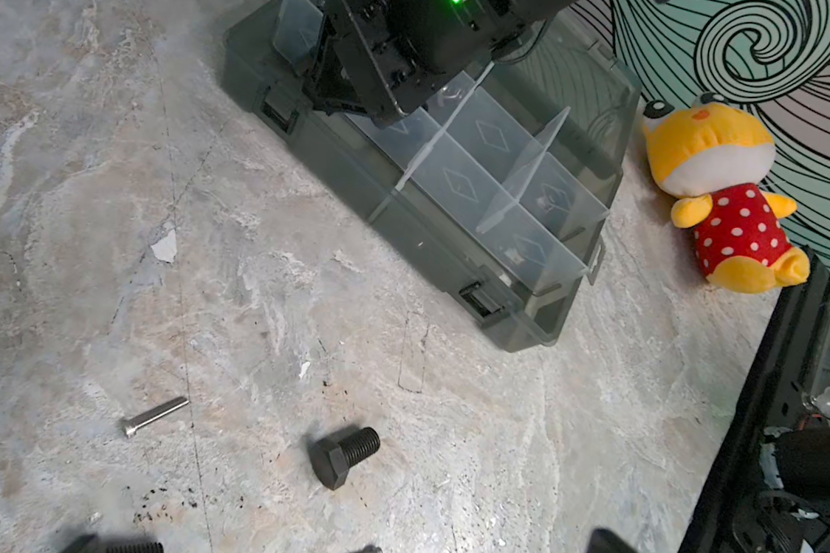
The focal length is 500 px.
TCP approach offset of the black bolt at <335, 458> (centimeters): 14.3
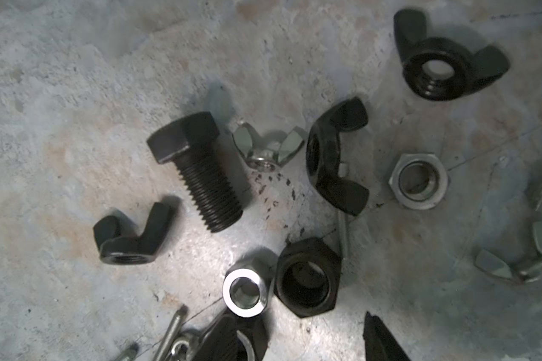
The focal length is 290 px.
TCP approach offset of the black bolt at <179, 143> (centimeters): 2.7
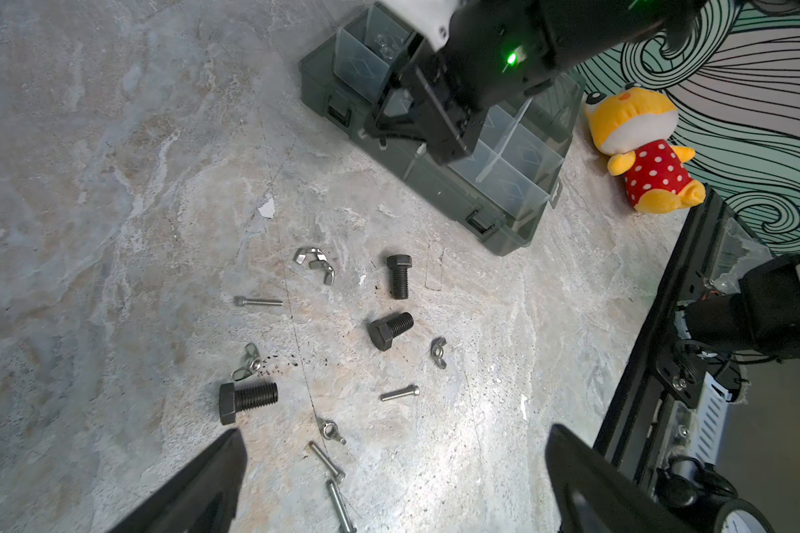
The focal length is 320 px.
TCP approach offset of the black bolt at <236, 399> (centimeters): 10.3
